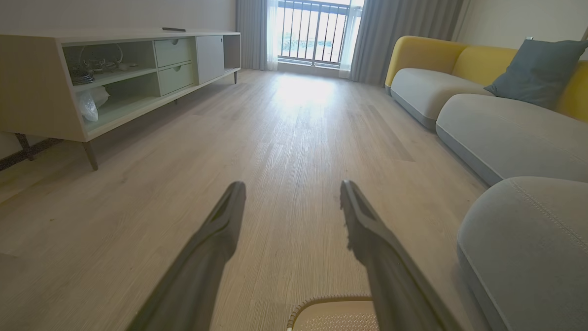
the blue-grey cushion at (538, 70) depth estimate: 132.3 centimetres.
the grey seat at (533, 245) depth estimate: 44.6 centimetres.
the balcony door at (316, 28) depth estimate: 325.8 centimetres.
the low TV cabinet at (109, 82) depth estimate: 99.3 centimetres.
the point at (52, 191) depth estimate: 88.4 centimetres.
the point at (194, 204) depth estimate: 88.7 centimetres.
